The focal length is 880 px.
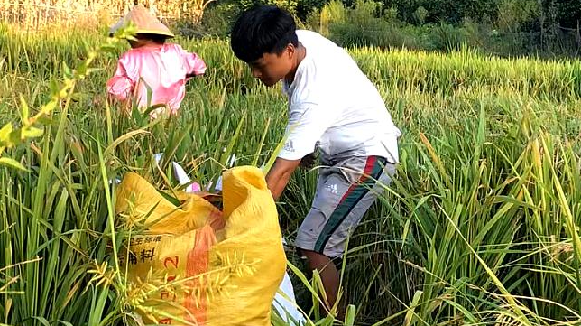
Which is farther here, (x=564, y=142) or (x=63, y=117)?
(x=564, y=142)

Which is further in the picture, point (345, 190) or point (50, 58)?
point (50, 58)

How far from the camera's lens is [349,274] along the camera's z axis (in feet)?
11.3

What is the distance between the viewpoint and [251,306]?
87.6 inches

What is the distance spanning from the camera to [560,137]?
140 inches

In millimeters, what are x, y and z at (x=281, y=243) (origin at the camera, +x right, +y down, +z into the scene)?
(-19, 208, 2294)

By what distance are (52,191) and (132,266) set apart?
0.31 m

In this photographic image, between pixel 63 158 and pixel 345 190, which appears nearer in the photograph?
pixel 63 158

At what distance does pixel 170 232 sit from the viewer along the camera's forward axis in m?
2.29

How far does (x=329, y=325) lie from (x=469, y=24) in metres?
13.3

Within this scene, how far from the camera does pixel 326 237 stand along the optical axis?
10.4 ft

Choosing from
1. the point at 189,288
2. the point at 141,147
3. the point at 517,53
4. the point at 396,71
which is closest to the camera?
the point at 189,288

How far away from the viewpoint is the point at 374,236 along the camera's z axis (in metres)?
3.44

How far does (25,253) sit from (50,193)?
0.60 ft

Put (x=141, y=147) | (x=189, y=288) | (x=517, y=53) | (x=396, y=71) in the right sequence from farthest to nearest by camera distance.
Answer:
(x=517, y=53) > (x=396, y=71) > (x=141, y=147) > (x=189, y=288)

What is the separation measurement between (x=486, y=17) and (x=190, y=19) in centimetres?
557

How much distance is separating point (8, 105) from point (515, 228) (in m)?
1.76

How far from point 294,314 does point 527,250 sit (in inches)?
39.0

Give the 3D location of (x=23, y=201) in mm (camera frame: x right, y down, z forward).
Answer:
(-705, 102, 2409)

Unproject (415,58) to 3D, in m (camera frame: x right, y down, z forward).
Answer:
(1.29, -1.08, 8.92)

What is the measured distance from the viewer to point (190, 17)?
15003 millimetres

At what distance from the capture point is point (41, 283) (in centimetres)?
233

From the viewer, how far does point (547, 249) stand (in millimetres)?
2433
